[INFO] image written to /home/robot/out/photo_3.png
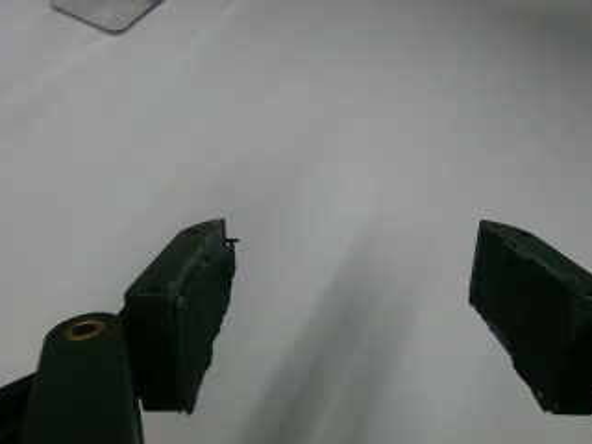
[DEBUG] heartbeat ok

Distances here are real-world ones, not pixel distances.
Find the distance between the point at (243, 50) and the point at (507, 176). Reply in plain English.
I get 6.7 inches.
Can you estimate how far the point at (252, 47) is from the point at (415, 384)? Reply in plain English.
Estimated: 8.2 inches.
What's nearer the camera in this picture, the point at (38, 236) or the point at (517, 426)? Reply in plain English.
Should be the point at (517, 426).
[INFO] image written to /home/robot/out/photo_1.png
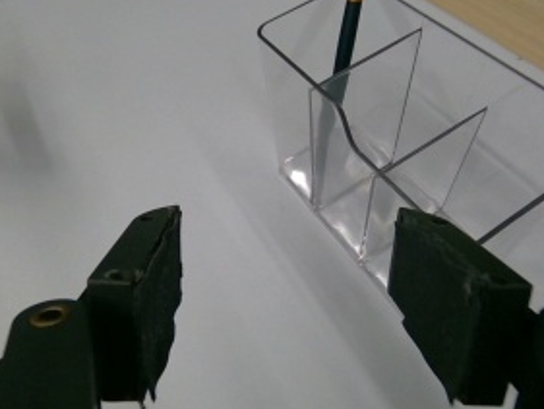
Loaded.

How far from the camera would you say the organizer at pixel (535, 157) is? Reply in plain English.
The depth is 6.7 inches.
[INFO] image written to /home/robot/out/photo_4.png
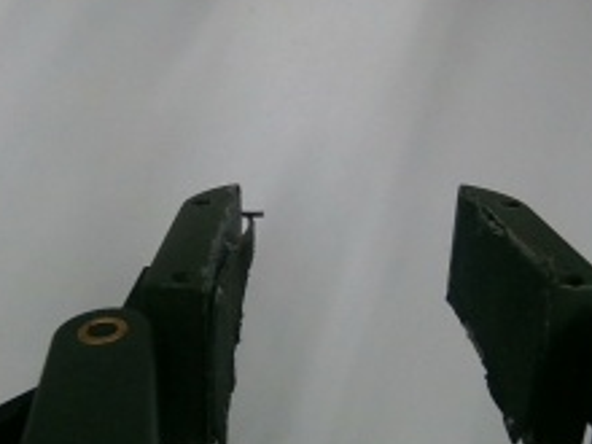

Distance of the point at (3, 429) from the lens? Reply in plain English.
Roughly 2.6 inches.
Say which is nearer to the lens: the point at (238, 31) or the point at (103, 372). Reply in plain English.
I'd say the point at (103, 372).
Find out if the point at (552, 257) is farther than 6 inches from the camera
No.
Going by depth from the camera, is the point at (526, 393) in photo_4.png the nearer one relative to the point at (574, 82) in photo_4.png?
Yes.
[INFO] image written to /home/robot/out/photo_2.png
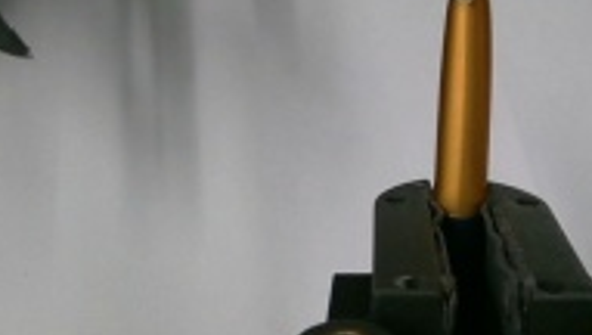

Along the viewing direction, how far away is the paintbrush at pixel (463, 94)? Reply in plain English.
Somewhere near 3.5 inches.
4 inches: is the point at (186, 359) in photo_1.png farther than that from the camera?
Yes.
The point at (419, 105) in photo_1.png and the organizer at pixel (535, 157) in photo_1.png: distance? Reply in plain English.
About 2.5 inches, straight-line.
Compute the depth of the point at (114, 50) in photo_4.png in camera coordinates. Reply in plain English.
Approximately 8.9 inches.
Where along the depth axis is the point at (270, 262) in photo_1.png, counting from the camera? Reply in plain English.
9.4 inches, roughly.
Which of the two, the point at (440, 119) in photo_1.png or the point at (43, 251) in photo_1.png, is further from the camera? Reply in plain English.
The point at (43, 251) in photo_1.png is the farther one.
